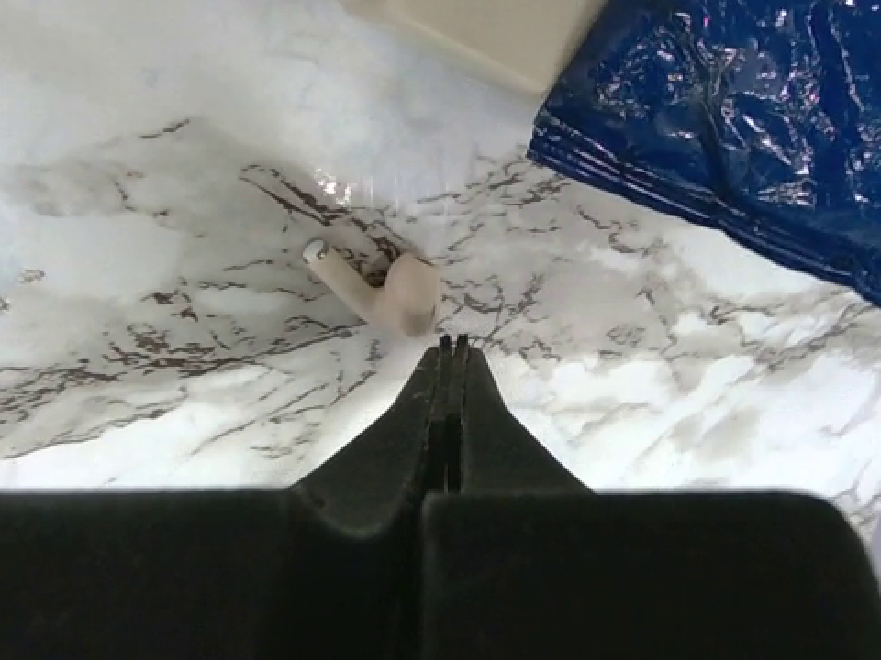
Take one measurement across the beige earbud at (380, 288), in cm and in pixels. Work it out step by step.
Physical size ~ 2.6 cm
Endpoints: (313, 274), (437, 301)
Size in pixels = sqrt((437 - 313)**2 + (301 - 274)**2) = 127 px
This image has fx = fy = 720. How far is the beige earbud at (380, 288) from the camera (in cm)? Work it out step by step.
Depth = focal length * physical size / size in pixels = 720 * 2.6 / 127 = 14.7 cm
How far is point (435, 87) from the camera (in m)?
0.14
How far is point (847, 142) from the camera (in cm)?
12.8
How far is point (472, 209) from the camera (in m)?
0.16
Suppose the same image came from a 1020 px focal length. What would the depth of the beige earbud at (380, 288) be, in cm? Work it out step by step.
Depth = focal length * physical size / size in pixels = 1020 * 2.6 / 127 = 20.9 cm
